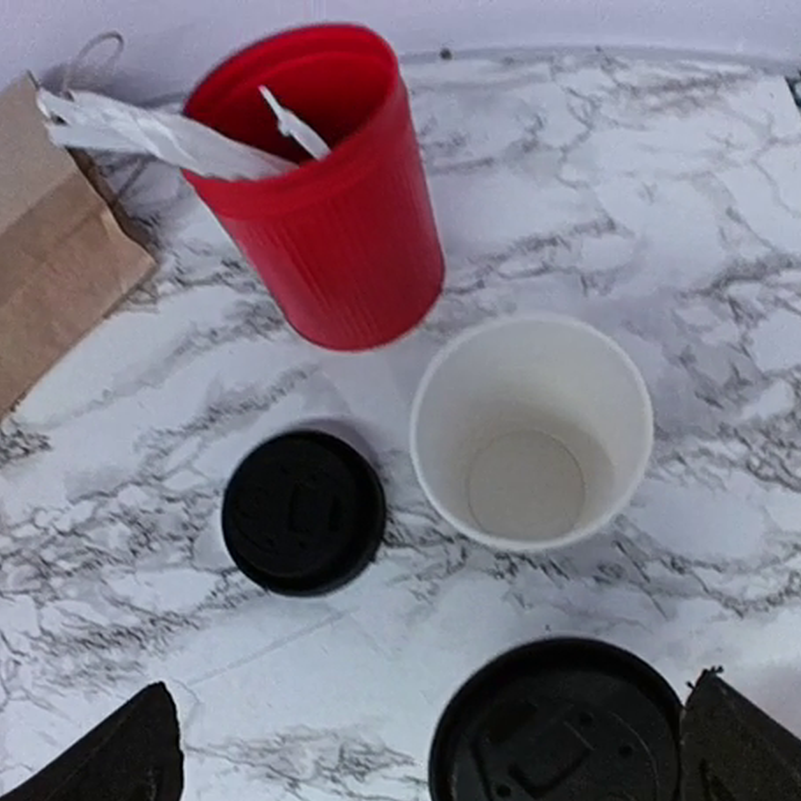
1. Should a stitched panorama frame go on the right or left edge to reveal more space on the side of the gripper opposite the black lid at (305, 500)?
right
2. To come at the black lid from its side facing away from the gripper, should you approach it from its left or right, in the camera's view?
left
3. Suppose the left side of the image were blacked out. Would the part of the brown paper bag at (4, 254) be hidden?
yes
